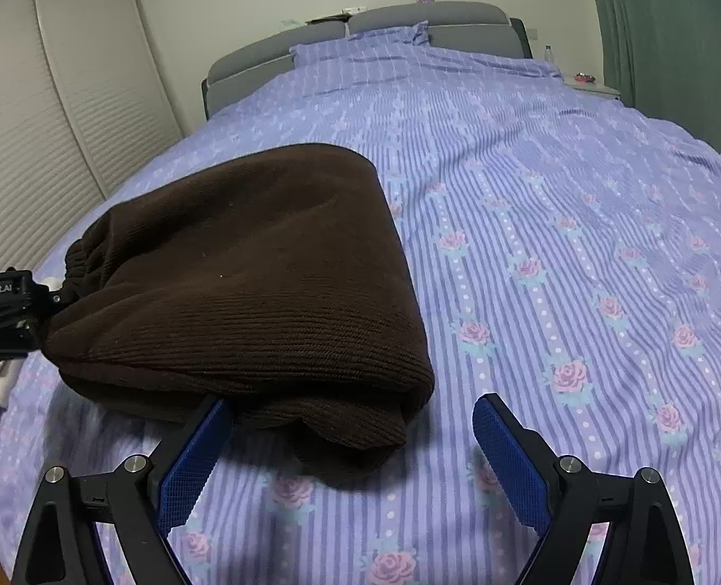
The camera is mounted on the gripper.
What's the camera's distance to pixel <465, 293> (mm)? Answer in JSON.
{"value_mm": 201}

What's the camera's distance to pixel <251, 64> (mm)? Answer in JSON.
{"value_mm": 1422}

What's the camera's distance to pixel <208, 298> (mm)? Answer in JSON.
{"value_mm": 122}

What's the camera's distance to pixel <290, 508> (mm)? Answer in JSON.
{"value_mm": 131}

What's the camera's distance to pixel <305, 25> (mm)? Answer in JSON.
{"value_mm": 1354}

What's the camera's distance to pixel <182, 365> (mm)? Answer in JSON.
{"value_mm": 107}

